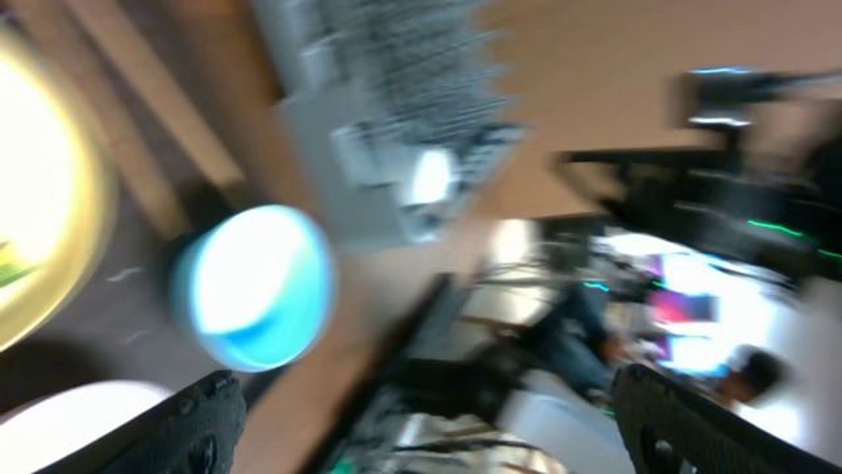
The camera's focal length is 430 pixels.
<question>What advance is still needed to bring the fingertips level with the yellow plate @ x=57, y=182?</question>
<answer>roughly 6.1 inches</answer>
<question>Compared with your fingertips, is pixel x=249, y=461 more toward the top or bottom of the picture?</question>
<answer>bottom</answer>
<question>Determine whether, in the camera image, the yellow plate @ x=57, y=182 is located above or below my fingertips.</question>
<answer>above</answer>
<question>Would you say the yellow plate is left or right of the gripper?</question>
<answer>left</answer>
